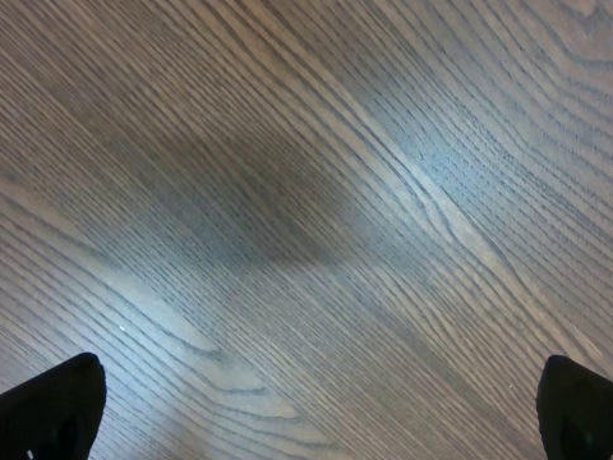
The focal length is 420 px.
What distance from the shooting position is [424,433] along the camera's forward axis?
273 millimetres

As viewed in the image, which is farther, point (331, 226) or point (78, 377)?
point (331, 226)

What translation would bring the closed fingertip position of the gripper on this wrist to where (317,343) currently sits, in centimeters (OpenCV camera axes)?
(0.6, 3.6, 16.2)

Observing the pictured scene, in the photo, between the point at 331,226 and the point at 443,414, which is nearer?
the point at 331,226

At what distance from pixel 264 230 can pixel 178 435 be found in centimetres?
15.1

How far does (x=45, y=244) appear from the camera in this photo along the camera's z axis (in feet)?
0.795

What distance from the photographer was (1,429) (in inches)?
2.50

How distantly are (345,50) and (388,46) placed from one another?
0.023m

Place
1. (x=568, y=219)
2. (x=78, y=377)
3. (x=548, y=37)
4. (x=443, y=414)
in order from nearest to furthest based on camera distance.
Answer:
(x=78, y=377)
(x=548, y=37)
(x=568, y=219)
(x=443, y=414)

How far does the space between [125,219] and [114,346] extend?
0.082 meters

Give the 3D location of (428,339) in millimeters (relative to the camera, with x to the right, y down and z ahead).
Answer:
(76, 68, 257)

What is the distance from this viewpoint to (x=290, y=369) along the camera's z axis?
0.262 metres

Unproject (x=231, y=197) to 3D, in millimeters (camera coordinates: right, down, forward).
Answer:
(-42, -18, 236)

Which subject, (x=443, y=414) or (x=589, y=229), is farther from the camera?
(x=443, y=414)

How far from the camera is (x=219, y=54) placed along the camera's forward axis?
21.9 cm

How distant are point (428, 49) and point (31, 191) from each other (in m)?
0.232

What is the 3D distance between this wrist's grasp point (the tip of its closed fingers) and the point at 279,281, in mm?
153

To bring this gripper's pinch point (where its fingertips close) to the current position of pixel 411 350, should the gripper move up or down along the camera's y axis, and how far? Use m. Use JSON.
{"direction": "down", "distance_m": 0.042}

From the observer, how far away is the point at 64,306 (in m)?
0.251

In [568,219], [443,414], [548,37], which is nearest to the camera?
[548,37]

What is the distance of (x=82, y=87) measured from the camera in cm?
22.2

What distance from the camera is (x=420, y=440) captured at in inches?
10.79

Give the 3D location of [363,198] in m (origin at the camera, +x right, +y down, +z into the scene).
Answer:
(0.033, -0.018, 0.236)

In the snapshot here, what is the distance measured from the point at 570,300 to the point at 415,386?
0.361ft

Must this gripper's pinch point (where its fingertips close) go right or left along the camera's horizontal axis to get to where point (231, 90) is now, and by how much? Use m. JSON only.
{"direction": "left", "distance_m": 0.041}

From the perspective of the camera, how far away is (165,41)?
8.55 inches
